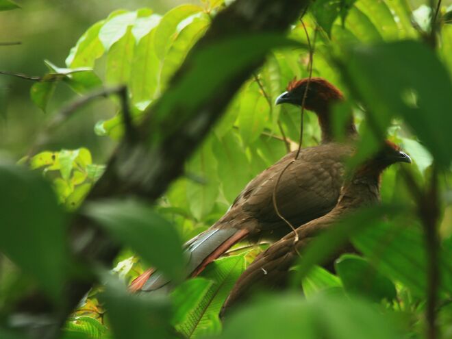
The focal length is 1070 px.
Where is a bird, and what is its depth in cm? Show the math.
Position in the image: (291, 188)
Edges: (137, 291), (350, 116)
Size in the image = sqrt((350 - 137)^2 + (291 - 116)^2) = 276 px
Actual size ≈ 37.0 cm
Distance = focal length * actual size / size in the image = 1070 * 37.0 / 276 = 143.4 cm
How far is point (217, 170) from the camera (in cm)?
126.9
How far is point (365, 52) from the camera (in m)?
0.546
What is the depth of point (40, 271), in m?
0.530
